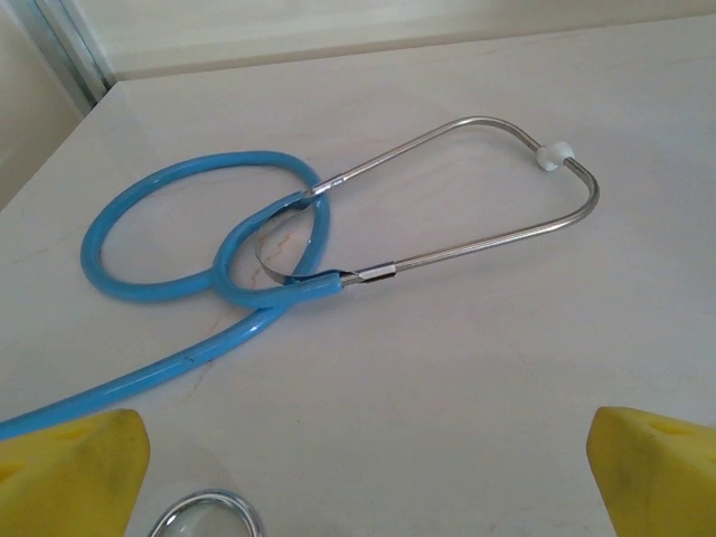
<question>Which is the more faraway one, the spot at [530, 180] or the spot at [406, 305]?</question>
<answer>spot at [530, 180]</answer>
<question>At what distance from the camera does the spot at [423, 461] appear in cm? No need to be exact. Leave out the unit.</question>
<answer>15</answer>
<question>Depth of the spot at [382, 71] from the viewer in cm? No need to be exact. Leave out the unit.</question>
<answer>35</answer>
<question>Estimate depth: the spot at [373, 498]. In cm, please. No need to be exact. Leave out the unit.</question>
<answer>15</answer>
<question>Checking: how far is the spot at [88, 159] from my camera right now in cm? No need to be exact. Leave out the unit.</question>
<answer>32</answer>
